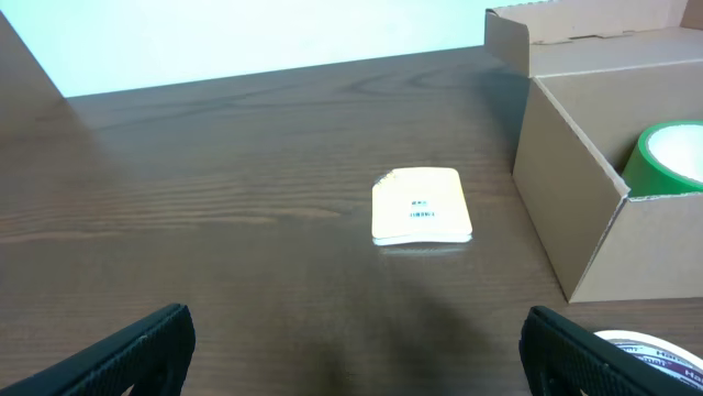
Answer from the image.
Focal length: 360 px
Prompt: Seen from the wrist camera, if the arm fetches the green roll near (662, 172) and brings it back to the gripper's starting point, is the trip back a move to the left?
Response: yes

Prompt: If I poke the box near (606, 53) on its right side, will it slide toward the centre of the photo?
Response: yes

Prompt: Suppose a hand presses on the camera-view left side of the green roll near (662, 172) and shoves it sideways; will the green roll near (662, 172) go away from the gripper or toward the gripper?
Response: away from the gripper

